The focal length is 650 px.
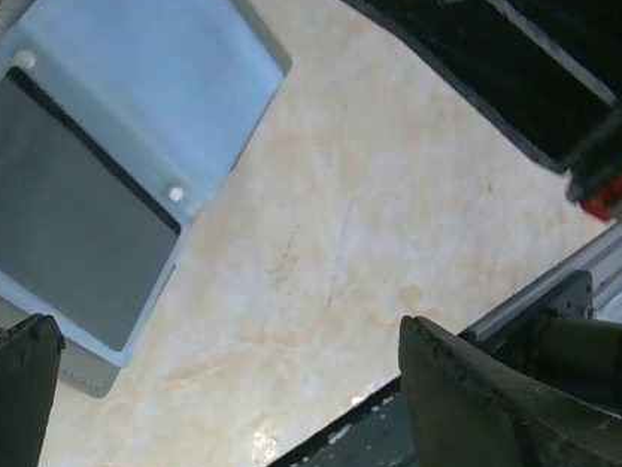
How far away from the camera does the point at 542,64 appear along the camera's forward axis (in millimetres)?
156

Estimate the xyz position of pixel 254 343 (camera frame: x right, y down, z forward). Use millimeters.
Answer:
(-26, 49, 287)

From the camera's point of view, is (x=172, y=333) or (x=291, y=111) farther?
(x=291, y=111)

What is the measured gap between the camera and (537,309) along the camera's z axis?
0.500 metres

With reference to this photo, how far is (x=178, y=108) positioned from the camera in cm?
22.8

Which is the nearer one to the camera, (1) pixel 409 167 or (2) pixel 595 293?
(1) pixel 409 167

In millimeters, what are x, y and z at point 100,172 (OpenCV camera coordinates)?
(-69, -20, 206)

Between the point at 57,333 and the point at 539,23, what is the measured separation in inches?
5.02

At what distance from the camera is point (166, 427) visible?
0.253 meters

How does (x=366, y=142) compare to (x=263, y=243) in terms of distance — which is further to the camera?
(x=366, y=142)

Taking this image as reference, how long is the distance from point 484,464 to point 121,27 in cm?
17.1

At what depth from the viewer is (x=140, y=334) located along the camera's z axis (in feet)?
0.787

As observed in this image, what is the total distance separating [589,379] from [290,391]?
0.799 feet

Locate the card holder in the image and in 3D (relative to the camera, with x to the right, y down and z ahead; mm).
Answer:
(69, 138), at (-77, -30, 196)

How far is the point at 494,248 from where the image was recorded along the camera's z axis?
1.493 feet

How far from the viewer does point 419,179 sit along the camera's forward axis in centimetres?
37.7

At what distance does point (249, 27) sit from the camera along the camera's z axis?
0.824 ft

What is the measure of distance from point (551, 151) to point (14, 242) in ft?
0.483
